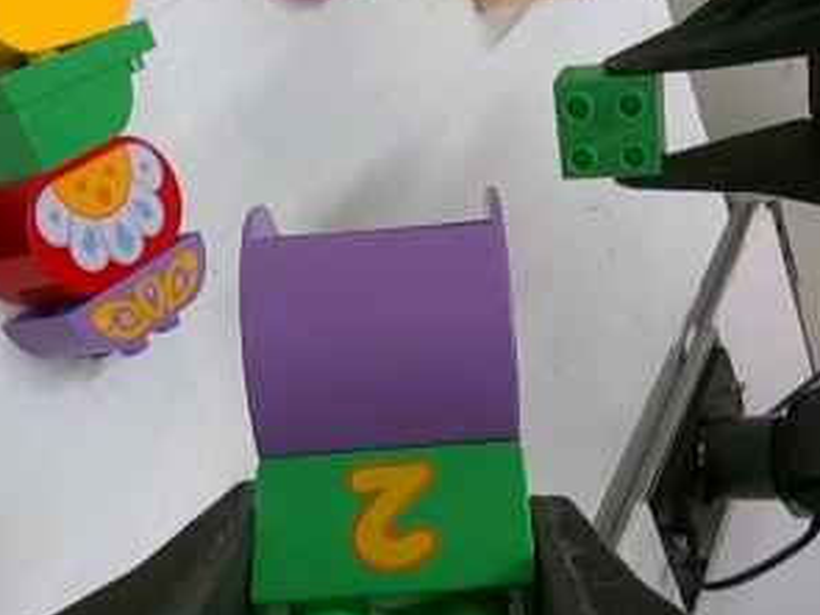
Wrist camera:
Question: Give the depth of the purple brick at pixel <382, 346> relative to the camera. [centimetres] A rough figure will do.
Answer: 13 cm

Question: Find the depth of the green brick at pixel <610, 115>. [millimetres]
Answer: 335 mm

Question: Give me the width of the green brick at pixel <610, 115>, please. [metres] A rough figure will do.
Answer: 0.03 m

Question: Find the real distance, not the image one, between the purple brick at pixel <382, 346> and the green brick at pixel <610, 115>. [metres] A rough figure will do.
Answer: 0.23 m

